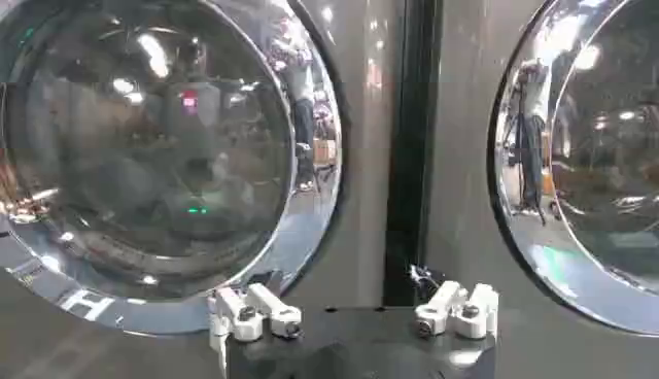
The photo places the spot at [91, 121] at a depth of 55 cm.
The camera is separated from the spot at [342, 105] by 48 cm.
From the look of it, the spot at [353, 278] is 55 cm from the camera.
